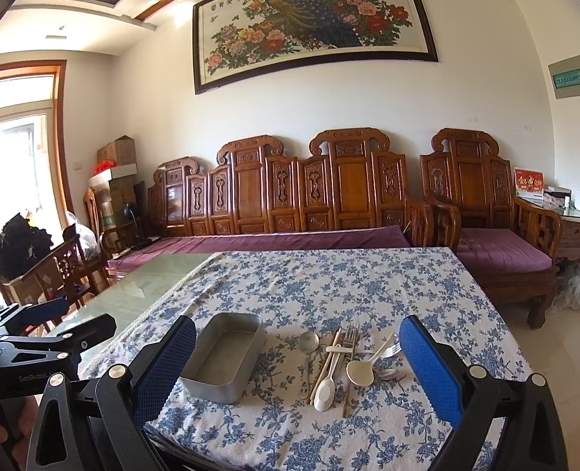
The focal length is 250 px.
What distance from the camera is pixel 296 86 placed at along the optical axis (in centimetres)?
150.1

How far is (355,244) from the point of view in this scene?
50.13 inches

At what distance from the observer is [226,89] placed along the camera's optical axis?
63.98 inches

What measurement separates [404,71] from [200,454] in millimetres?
1960

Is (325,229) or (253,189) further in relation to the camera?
(253,189)

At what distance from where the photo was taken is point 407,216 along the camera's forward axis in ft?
4.605

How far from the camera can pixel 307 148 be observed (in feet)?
5.303

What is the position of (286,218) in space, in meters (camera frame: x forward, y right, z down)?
(1.661, -0.023, -0.112)

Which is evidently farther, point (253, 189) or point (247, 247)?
point (253, 189)

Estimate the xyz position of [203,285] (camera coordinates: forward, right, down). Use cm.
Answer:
(79.6, -29.3, 16.6)

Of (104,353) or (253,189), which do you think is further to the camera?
(253,189)

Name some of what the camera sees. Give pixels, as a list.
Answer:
- multicoloured peacock-and-peony painting [311,28]

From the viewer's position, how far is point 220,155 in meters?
1.761

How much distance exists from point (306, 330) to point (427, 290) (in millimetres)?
351

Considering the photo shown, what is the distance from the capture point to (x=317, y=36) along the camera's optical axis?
132.0 centimetres

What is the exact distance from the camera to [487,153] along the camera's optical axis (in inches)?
47.85

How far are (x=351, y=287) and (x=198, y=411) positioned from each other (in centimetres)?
50.5

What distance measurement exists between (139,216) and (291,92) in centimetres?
158.0
